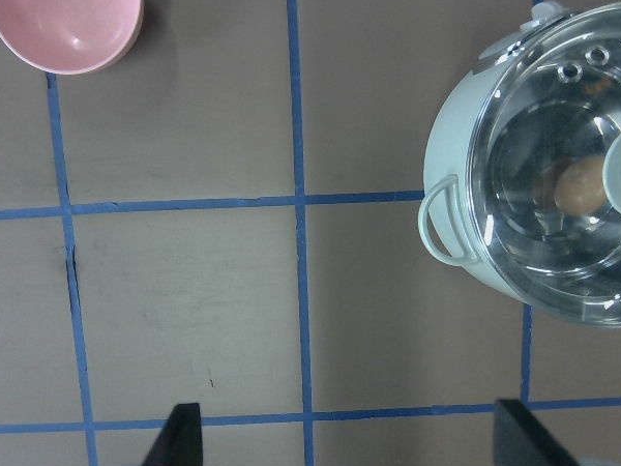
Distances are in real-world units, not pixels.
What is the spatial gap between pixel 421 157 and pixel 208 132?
0.723 ft

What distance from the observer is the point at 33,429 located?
0.528 meters

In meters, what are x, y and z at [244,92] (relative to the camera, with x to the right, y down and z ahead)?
(-0.066, -0.142, 0.484)

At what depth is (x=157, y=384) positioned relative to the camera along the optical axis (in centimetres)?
52.3

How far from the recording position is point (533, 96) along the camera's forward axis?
1.374ft

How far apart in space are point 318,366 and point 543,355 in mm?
248

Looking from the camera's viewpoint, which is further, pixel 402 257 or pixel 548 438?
pixel 402 257

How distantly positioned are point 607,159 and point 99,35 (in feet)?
1.495

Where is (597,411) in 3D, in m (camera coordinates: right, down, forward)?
(0.323, 0.201, 0.536)

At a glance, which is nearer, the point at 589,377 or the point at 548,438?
the point at 548,438

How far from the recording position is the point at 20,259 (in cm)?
50.2

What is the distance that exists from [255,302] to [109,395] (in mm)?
193

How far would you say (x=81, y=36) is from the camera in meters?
0.468

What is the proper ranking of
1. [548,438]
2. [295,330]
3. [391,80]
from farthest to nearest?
[295,330], [391,80], [548,438]

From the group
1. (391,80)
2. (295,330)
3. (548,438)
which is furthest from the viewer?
(295,330)

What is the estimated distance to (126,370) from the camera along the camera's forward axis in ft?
1.707

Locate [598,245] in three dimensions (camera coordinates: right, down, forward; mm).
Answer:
(263, 12, 437)

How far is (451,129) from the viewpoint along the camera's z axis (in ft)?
1.323

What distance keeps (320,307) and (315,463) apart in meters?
0.183

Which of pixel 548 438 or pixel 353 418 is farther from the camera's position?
pixel 353 418

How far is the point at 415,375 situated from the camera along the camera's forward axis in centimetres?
52.7

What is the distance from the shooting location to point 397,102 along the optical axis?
488 mm

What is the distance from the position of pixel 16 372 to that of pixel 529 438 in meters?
0.557
